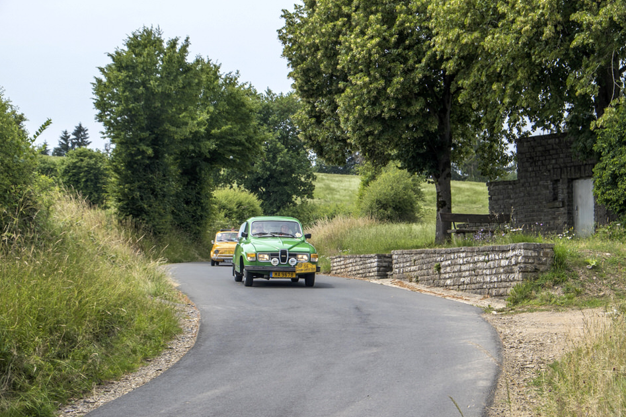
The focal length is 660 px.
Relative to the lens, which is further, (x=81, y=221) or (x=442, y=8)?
(x=442, y=8)

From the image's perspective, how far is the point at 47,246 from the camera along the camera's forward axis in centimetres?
1103

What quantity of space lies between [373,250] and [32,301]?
16567mm

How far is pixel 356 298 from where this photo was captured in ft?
48.7

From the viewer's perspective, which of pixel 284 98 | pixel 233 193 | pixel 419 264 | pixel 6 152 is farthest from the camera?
pixel 284 98

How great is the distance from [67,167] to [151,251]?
4161 cm

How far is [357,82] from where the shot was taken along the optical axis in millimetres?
21435

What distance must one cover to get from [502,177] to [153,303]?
20566mm

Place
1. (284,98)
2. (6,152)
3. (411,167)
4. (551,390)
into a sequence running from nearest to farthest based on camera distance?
(551,390) → (6,152) → (411,167) → (284,98)

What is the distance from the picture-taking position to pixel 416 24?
2143cm

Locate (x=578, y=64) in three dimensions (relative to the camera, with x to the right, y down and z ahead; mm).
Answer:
(8381, -4556, 20728)

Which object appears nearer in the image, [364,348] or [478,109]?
[364,348]

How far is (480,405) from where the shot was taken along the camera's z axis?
627 centimetres

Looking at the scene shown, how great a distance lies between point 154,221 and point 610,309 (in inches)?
948

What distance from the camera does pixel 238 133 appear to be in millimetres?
40469

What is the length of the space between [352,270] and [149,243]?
1061 centimetres

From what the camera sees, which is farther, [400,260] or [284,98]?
[284,98]

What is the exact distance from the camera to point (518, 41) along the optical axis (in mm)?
19229

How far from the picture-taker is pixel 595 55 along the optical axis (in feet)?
62.0

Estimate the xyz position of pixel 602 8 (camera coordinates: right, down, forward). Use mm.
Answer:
(7843, -5426, 17759)

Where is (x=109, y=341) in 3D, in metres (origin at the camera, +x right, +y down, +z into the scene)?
(-2.67, 1.75, 8.60)

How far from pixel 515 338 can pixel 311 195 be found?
57540mm

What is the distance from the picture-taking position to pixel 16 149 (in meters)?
11.5
